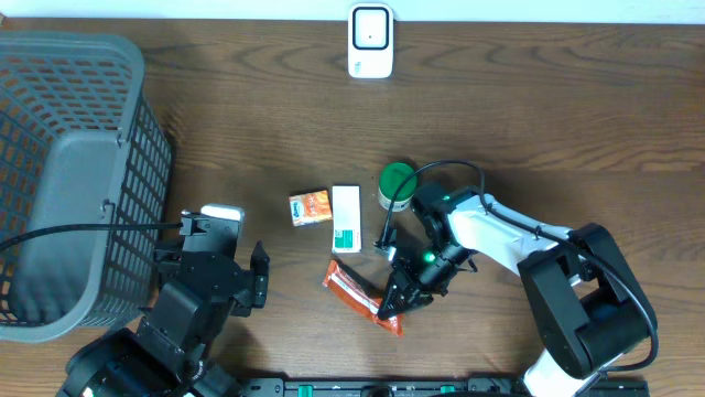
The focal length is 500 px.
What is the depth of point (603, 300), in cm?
48.6
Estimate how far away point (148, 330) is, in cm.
43.5
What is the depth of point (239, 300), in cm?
56.5
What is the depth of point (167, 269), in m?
0.545
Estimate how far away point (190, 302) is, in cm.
40.8
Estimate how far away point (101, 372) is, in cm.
40.5
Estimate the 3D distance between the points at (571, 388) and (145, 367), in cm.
45.3
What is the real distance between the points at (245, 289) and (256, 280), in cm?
2.2
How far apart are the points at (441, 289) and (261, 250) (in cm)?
32.3
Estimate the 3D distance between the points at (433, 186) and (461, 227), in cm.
14.8
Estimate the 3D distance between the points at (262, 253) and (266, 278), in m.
0.031
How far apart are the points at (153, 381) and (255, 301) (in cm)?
18.5
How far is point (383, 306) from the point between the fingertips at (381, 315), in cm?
1.9
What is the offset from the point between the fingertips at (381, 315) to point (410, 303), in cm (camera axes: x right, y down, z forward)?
4.0, -3.0, -5.0
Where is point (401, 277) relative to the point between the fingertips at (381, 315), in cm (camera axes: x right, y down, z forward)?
2.9, -6.8, -3.4
